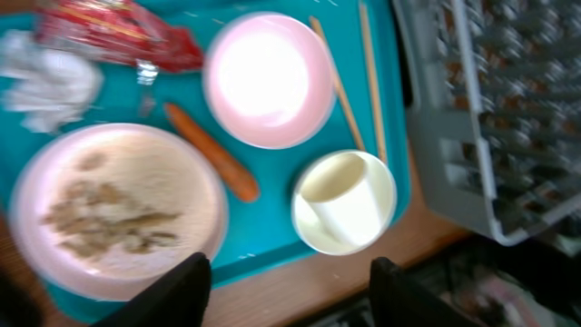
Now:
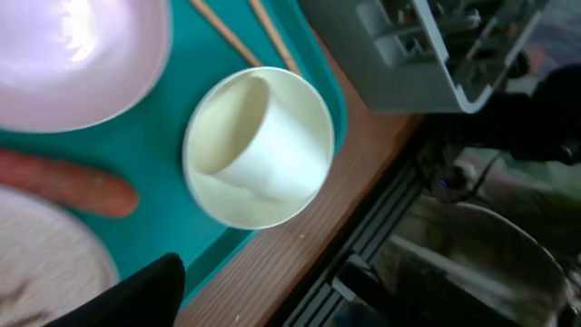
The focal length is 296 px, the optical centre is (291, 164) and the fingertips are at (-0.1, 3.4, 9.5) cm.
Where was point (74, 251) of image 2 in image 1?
[209, 209]
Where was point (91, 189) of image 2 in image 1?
[240, 179]
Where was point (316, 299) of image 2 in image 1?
out of view
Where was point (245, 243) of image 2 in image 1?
[300, 258]
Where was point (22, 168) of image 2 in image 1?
[217, 153]
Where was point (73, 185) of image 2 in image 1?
[234, 172]
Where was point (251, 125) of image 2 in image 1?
[345, 186]
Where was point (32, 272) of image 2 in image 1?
[184, 210]
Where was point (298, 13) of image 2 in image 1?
[400, 127]
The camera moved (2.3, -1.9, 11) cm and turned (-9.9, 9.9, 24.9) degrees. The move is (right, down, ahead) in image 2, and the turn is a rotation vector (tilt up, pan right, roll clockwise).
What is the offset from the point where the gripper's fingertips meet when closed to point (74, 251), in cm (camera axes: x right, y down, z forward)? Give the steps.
In image 1: (209, 209)
Lens distortion: small
Without the rotation = (209, 209) rotated by (9.9, -9.9, -24.9) degrees = (172, 203)
Parallax in x = 172 - 74 = 98 px
Pixels from centre = 172 - 291 = -119 px
Depth = (focal length × move right - pixels from centre × move ahead) / parallax = (296 × 2.3 - (-119) × 11) / 98 = (680.8 - (-1309)) / 98 = 1989.8 / 98 = 20.3 cm
Right of the camera ≈ -15.1 cm
Down from the camera ≈ 6.0 cm
From the fingertips = (right, down, depth) - fingertips = (-15.1, 6.0, 20.3) - (-0.1, 3.4, 9.5) = (-15.0, 2.6, 10.8) cm
If I closed now, would that point be between the fingertips? no
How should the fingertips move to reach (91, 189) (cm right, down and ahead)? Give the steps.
In image 1: (240, 179)
Lens distortion: small
Without the rotation = (240, 179) rotated by (9.9, -9.9, -24.9) degrees = (187, 161)
Parallax in x = 187 - 91 = 96 px
Pixels from centre = 187 - 291 = -104 px
Depth = (focal length × move right - pixels from centre × move ahead) / parallax = (296 × 2.3 - (-104) × 11) / 96 = (680.8 - (-1144)) / 96 = 1824.8 / 96 = 19.0 cm
Right of the camera ≈ -13.0 cm
Down from the camera ≈ 1.6 cm
From the fingertips = (right, down, depth) - fingertips = (-13.0, 1.6, 19.0) - (-0.1, 3.4, 9.5) = (-12.9, -1.8, 9.5) cm
If I closed now, would that point be between the fingertips? no
